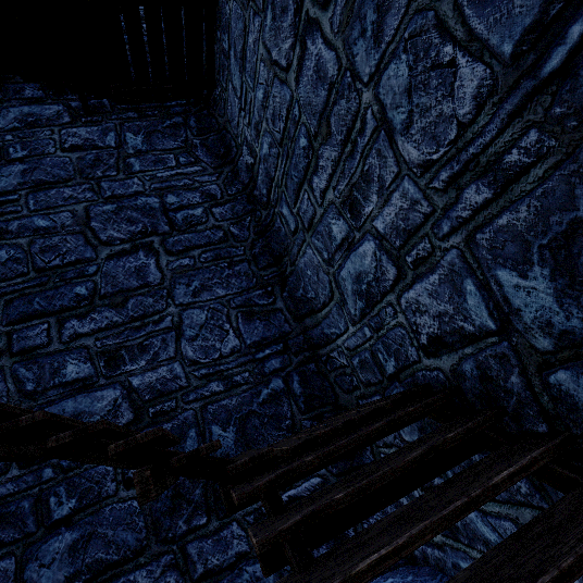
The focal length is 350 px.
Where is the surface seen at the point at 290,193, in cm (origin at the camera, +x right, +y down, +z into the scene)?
(-1, -127, 441)

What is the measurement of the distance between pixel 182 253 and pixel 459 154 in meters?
4.13

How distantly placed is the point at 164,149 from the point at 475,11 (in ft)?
17.7

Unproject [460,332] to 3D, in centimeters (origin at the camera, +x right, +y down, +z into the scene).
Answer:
(118, 28, 247)

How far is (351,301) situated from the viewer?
3.76 meters

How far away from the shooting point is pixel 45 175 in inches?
207

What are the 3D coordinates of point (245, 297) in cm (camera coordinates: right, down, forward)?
(-69, 8, 513)

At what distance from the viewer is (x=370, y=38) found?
2.42 meters

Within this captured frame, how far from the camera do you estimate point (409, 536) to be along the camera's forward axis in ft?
5.19

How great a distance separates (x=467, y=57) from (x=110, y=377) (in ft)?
15.3

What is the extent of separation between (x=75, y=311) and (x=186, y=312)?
1.41 meters

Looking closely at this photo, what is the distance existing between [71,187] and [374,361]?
5.14 metres

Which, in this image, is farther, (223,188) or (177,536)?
(223,188)

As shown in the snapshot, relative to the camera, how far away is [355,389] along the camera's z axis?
4.31 metres

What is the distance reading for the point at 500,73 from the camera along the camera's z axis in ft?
5.60

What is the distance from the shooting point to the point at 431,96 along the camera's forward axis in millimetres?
2108

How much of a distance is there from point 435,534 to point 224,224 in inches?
190

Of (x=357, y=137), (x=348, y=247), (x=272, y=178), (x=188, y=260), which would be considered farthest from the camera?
(x=188, y=260)

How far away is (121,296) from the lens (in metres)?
4.75

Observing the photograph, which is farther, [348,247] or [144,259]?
[144,259]

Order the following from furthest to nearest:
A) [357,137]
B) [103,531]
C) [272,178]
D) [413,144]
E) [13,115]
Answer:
[13,115] → [272,178] → [103,531] → [357,137] → [413,144]

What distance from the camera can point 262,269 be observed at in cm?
535

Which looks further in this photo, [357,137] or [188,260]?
[188,260]
